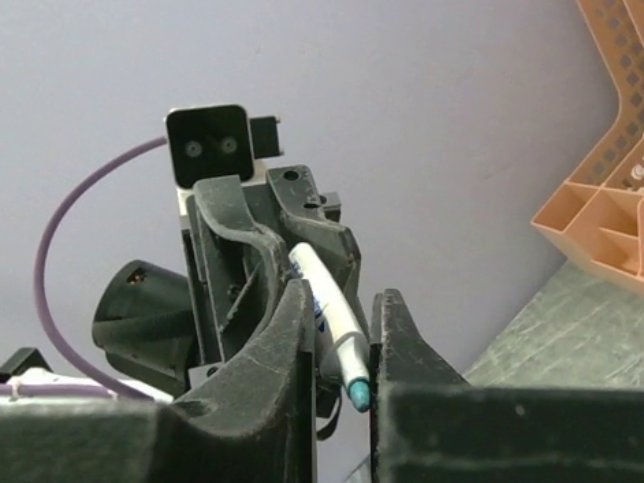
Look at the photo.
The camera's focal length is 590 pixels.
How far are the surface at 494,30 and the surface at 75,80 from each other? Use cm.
~48.5 cm
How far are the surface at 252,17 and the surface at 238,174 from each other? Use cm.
~42.4 cm
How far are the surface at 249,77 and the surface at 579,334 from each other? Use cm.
~46.6 cm
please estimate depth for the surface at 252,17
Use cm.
~67.9 cm
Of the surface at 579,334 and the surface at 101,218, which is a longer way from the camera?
the surface at 101,218
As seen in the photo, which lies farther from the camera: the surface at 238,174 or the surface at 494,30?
the surface at 494,30
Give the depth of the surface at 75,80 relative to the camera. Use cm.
~68.3 cm
